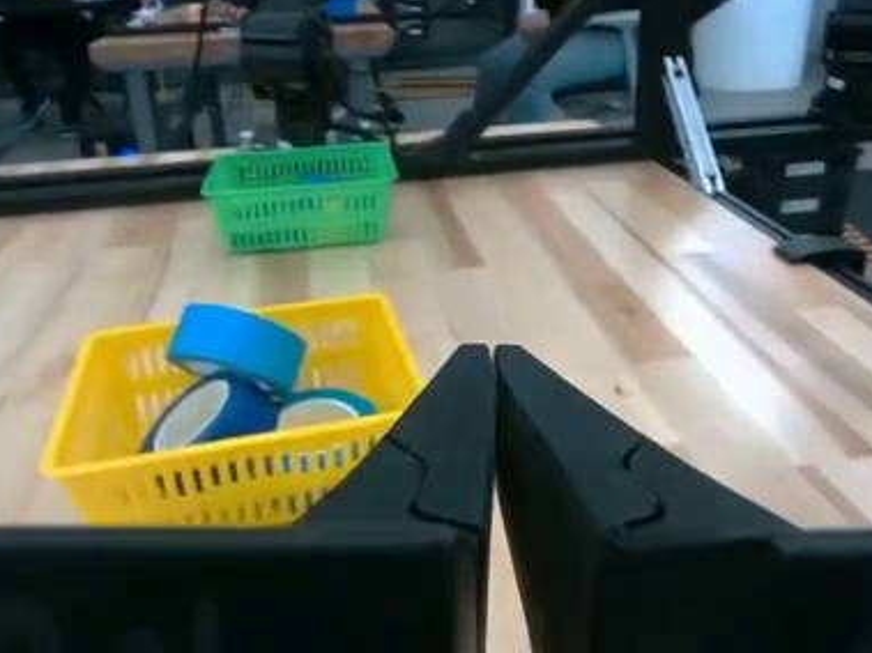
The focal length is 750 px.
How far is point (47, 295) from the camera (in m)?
0.546
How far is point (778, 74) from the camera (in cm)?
428.0
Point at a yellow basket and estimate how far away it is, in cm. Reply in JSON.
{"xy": [245, 481], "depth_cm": 29.7}
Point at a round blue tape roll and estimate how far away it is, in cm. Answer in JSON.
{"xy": [228, 341], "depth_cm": 32.7}
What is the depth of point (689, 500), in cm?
6.2
